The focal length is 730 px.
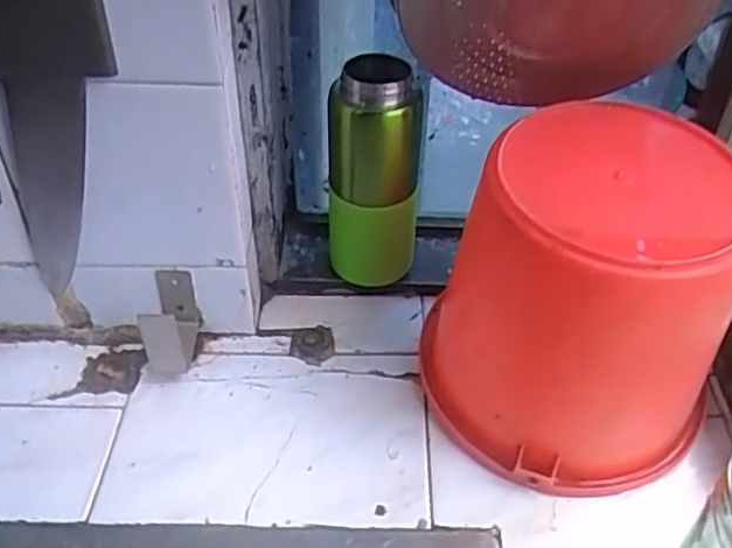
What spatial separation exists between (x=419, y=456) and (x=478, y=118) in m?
0.275

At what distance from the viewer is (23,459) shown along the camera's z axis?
516mm

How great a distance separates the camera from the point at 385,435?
0.529 metres

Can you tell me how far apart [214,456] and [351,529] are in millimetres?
111

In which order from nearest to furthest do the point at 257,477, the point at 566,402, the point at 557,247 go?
the point at 557,247 → the point at 566,402 → the point at 257,477

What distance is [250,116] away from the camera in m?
0.523

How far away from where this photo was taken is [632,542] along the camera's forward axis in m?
0.473

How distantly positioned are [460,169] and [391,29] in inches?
5.34

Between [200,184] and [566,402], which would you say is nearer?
[566,402]

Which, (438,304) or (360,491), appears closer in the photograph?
(360,491)

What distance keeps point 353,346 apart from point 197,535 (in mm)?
188

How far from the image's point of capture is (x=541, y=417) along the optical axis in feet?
1.540

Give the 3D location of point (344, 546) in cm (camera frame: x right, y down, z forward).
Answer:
(-1.3, 17.3, 46.5)

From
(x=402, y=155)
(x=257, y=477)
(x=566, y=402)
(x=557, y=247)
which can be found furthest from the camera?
(x=402, y=155)

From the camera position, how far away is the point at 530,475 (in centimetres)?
49.0

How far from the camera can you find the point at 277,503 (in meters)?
0.489

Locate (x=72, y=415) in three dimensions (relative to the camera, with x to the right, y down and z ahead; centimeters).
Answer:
(-21.4, 10.4, 54.2)

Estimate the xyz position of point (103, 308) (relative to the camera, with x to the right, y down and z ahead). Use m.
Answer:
(-0.205, 0.027, 0.579)

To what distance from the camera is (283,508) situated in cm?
48.7

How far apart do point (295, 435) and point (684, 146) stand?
13.01 inches

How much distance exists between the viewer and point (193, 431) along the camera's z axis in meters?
0.532

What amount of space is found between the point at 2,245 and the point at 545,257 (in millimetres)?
388
